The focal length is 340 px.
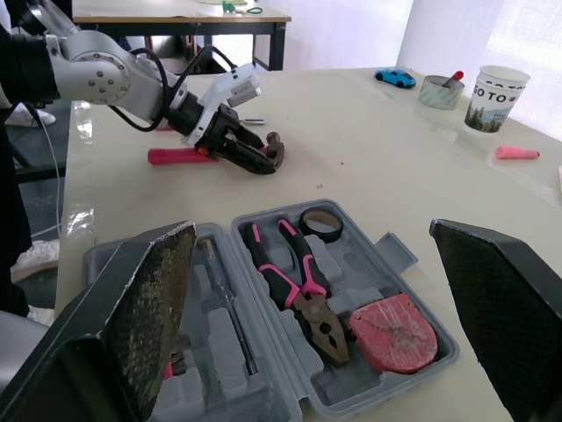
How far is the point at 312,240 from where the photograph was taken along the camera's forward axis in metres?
0.320

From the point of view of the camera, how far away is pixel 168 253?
0.079 meters

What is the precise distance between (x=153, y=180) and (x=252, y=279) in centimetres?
20.5

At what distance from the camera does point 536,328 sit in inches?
2.38

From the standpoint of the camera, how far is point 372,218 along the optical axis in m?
0.378

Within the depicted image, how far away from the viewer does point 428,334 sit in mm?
246

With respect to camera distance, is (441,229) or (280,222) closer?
(441,229)

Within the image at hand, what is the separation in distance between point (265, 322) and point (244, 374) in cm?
3.9

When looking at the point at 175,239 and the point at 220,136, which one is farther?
the point at 220,136

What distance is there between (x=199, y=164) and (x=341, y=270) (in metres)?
0.236

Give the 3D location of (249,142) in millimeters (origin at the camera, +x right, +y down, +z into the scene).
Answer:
(-40, -83, 427)

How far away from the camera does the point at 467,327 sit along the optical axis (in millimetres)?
82

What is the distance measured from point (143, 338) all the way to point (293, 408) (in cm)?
17.2

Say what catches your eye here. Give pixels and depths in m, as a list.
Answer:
- cased pliers [313, 314]: 0.257 m

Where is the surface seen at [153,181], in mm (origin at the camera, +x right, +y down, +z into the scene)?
(-152, -33, 407)

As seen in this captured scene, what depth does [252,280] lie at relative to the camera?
27.6cm

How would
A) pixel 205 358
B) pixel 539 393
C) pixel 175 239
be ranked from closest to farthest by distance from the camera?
pixel 539 393 → pixel 175 239 → pixel 205 358

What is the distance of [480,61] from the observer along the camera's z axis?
697mm
